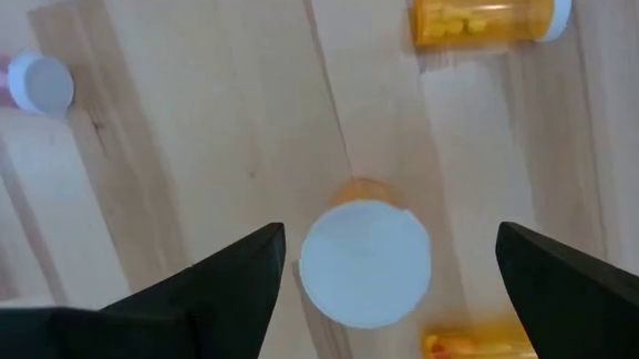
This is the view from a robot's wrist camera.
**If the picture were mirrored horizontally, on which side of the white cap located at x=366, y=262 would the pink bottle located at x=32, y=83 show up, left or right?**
Right.

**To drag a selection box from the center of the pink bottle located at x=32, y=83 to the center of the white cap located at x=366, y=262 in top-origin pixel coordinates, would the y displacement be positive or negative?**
Positive.

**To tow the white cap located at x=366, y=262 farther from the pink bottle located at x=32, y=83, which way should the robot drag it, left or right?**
Right.

